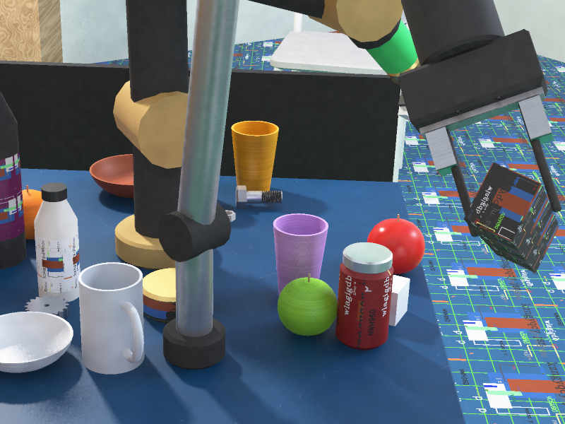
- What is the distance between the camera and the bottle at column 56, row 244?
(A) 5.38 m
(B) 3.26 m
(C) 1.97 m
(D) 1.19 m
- (D)
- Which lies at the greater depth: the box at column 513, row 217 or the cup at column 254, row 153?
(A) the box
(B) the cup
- (B)
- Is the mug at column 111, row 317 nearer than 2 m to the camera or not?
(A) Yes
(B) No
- (A)
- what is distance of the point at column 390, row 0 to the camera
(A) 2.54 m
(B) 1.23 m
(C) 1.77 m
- (B)
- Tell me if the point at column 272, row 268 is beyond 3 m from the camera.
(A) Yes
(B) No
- (B)
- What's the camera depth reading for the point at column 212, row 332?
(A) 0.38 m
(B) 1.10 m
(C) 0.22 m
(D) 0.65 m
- (B)
